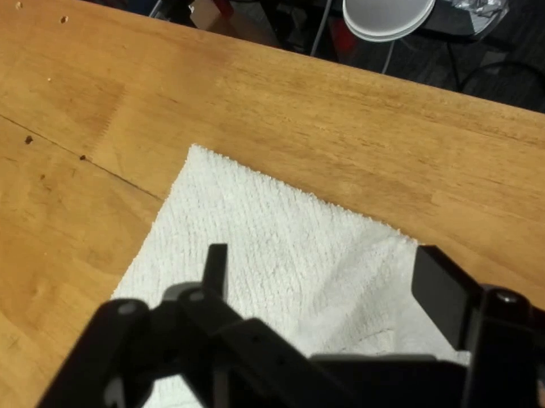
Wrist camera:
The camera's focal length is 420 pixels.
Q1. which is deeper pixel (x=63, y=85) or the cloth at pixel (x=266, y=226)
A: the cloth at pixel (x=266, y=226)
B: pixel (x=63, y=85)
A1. B

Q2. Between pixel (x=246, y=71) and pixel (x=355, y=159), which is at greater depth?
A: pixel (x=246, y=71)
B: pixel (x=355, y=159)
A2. A

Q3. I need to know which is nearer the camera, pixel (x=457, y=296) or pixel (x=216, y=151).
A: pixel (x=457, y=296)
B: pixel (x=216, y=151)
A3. A

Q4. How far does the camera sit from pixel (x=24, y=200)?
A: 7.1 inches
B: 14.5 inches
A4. B

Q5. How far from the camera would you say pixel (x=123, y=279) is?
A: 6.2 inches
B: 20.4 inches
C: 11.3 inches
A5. C

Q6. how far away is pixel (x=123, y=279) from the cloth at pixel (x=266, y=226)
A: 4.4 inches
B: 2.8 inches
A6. A

